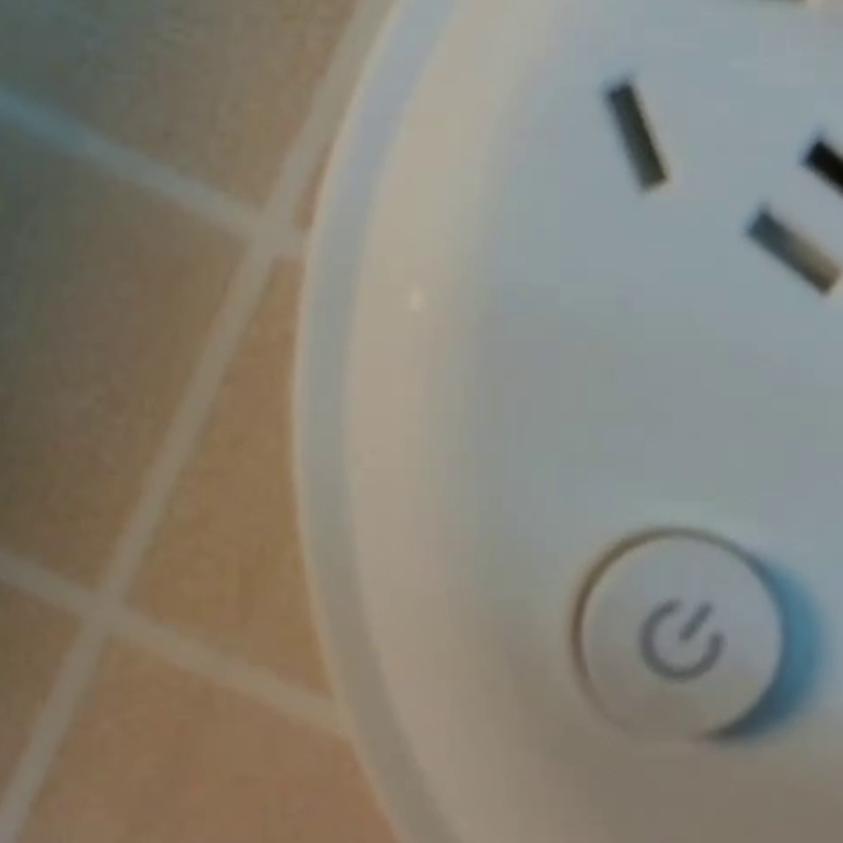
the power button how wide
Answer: About 15 mm
